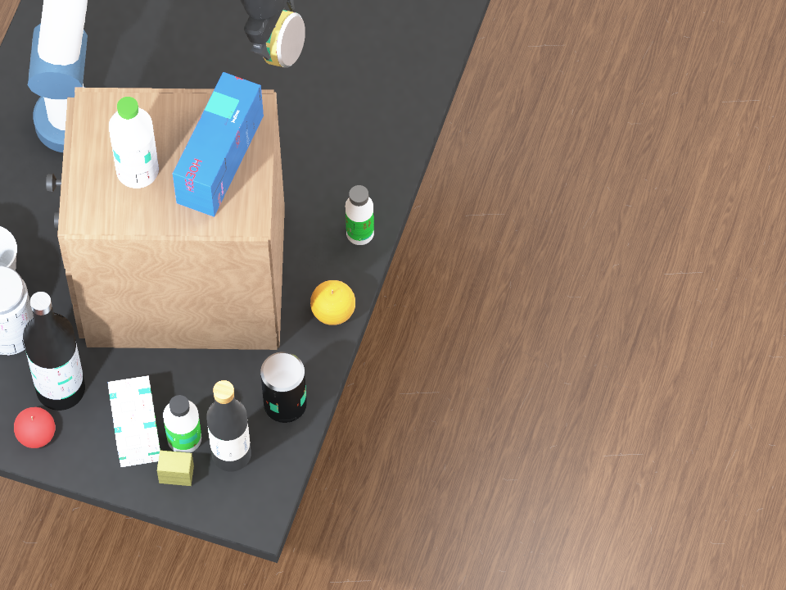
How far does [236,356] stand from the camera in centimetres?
503.8

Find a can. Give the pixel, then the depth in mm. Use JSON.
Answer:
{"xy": [283, 387], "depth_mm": 4880}

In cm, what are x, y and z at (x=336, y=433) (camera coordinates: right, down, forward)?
(-9.9, 24.1, 569.6)

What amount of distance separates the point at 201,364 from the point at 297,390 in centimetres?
20.7

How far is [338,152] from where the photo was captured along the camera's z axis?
17.054ft

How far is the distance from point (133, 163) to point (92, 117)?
0.156 metres

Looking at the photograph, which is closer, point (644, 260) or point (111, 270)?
point (111, 270)

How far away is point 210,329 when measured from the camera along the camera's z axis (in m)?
4.981

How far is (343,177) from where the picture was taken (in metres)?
5.178

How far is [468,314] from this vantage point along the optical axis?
579.8 centimetres

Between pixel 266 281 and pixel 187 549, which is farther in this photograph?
pixel 187 549

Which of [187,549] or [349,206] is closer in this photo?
[349,206]

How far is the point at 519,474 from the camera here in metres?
5.660

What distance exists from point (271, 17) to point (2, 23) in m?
1.324

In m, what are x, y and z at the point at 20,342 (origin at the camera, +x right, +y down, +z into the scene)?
(-0.573, 0.072, 5.009)

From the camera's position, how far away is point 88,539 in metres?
5.610

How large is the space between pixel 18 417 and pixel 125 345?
0.696 ft

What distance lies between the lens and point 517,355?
18.903 ft
